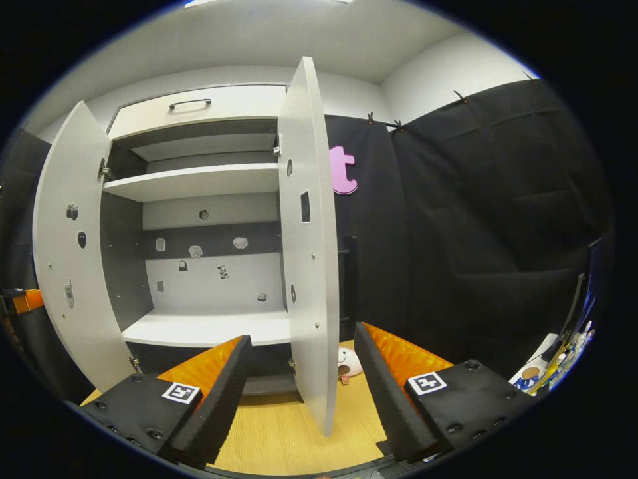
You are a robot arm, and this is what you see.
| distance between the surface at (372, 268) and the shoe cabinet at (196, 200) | 33.2 cm |
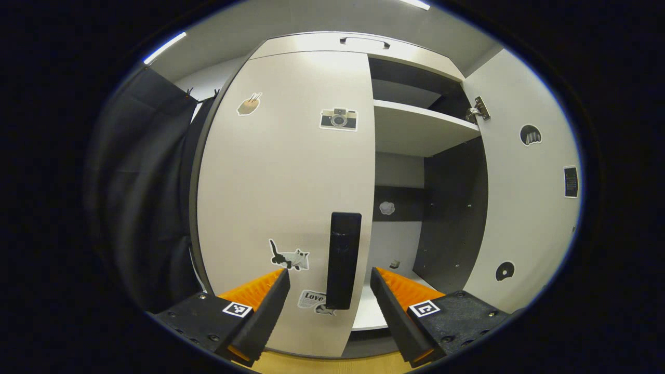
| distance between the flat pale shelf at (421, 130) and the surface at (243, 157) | 33.1 cm |
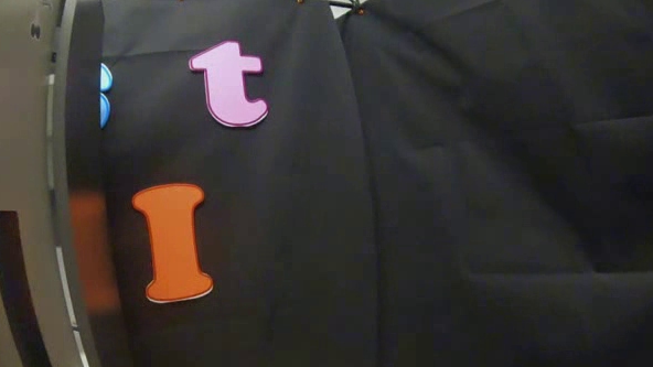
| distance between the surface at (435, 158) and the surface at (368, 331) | 22.9 cm |
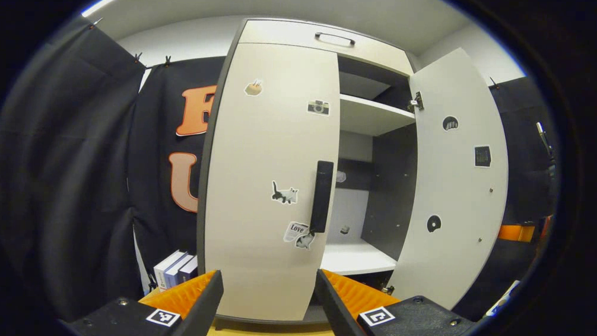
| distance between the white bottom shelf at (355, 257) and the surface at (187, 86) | 118.6 cm |
